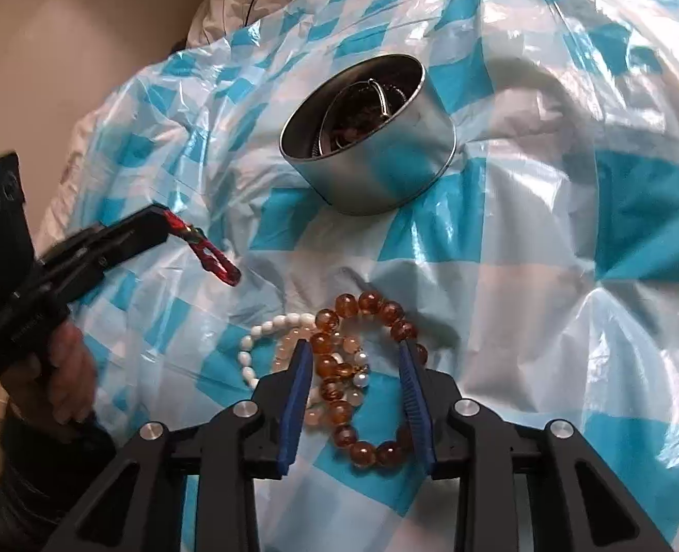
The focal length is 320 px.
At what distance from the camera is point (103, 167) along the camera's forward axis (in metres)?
0.357

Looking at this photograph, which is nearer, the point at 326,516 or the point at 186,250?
the point at 326,516

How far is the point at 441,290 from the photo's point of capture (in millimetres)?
127

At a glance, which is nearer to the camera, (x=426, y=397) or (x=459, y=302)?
(x=426, y=397)

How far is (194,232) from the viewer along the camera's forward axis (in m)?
0.146

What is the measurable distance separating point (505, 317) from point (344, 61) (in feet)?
0.920

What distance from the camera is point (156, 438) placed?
2.60 inches

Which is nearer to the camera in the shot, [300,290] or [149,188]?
[300,290]

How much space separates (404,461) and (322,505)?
0.155 ft

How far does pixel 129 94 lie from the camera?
36.6 cm

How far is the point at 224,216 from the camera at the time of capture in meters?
0.268

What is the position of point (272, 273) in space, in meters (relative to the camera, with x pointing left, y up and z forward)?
(0.043, 0.002, 0.200)

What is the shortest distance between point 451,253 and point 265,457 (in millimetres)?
104

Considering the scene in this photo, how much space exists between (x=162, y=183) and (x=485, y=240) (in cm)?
44.0

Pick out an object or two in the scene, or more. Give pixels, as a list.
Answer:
- red cord (205, 254)
- white strand (270, 329)

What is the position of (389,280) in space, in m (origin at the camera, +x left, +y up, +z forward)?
(-0.022, -0.002, 0.143)

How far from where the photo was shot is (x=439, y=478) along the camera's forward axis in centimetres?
6.6

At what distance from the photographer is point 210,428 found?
0.071 meters
